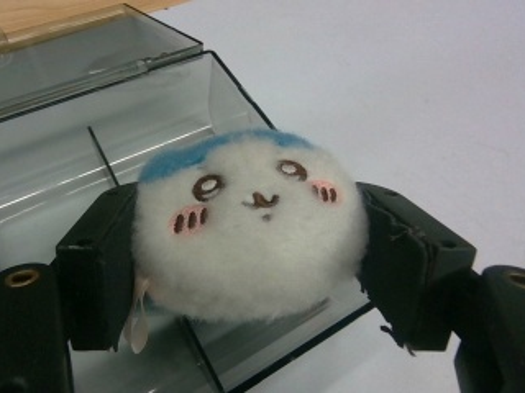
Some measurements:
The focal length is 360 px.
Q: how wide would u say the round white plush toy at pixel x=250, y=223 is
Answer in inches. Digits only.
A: 2.0
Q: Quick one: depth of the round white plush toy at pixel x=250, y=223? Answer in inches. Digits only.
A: 2.8
